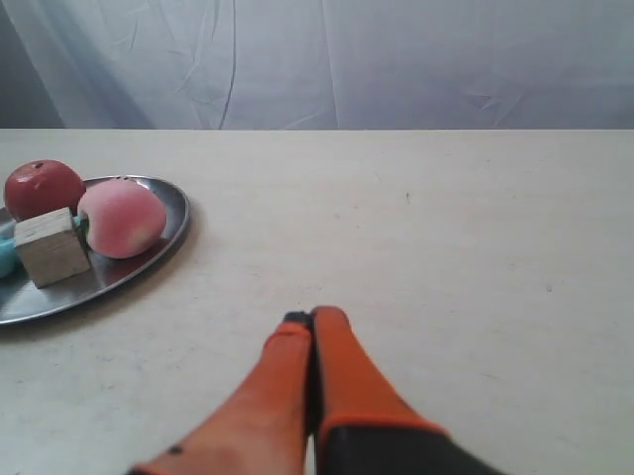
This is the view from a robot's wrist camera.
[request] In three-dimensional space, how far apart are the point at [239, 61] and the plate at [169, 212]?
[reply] Around 15.4 in
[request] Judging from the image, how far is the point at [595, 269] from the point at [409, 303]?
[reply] Around 6.1 in
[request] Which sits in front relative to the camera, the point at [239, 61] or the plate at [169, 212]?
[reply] The plate at [169, 212]
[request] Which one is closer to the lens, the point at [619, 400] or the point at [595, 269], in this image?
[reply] The point at [619, 400]
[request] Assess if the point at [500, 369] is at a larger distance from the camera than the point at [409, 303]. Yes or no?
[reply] No
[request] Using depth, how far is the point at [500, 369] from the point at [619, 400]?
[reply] Around 2.7 in
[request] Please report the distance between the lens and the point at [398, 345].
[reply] Around 14.1 in
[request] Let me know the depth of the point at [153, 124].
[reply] Around 39.0 in
